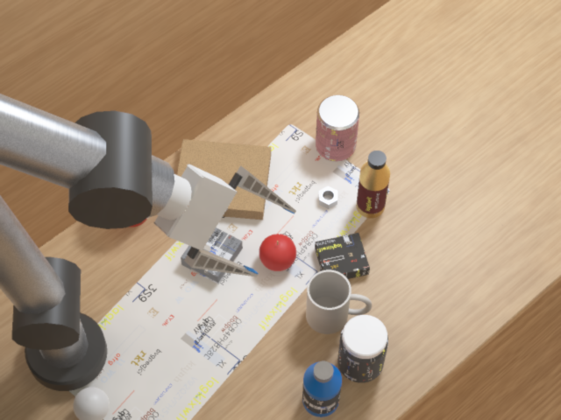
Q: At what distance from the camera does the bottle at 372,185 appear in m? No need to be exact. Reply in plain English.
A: In camera coordinates, the bottle at 372,185 has a depth of 1.9 m.
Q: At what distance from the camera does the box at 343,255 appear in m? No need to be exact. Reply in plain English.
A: In camera coordinates, the box at 343,255 has a depth of 1.9 m.
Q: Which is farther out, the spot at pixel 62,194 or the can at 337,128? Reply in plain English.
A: From the camera's viewpoint, the farther of the spot at pixel 62,194 and the can at 337,128 is the spot at pixel 62,194.
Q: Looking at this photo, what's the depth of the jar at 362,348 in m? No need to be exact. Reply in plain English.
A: The depth of the jar at 362,348 is 1.7 m.
